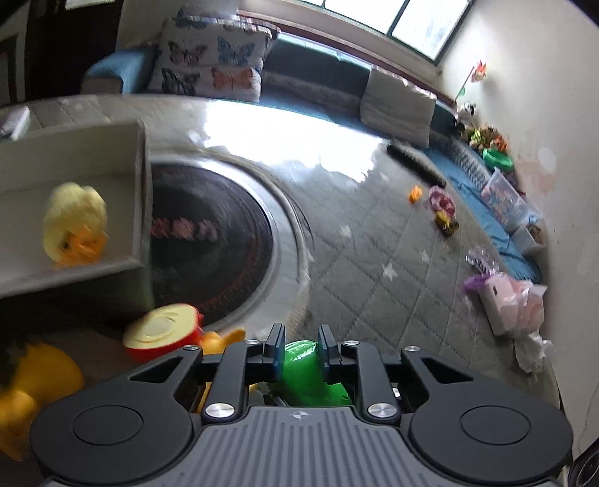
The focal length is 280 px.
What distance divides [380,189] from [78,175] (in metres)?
0.440

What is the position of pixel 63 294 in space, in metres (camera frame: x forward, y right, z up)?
(0.121, -0.143, -0.018)

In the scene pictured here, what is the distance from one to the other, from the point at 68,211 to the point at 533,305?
0.554 meters

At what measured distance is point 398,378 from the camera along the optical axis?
0.089 m

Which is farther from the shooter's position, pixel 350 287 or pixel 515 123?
pixel 515 123

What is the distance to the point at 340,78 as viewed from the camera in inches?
61.82

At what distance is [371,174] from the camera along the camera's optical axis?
467 mm

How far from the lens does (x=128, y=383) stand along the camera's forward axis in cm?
6.5

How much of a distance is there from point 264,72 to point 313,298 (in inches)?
68.62

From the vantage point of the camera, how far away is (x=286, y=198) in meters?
0.335

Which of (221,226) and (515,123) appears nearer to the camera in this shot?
(221,226)

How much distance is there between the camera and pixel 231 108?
0.449 m

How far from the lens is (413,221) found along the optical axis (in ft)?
1.370

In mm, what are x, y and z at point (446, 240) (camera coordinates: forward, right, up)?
(427, 247, 39)

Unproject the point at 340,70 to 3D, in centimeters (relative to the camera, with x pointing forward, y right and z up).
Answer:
(152.6, 26.4, 129.4)

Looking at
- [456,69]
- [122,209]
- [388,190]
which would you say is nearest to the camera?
[122,209]

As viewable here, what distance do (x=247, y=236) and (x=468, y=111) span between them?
2534mm

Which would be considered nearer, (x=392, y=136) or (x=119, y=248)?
(x=119, y=248)

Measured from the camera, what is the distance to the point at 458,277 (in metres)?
0.376

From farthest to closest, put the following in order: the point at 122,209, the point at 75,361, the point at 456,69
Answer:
the point at 456,69 → the point at 122,209 → the point at 75,361

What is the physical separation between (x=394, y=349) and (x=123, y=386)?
0.807ft

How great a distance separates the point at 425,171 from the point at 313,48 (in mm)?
1453

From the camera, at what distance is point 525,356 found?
31.5 centimetres
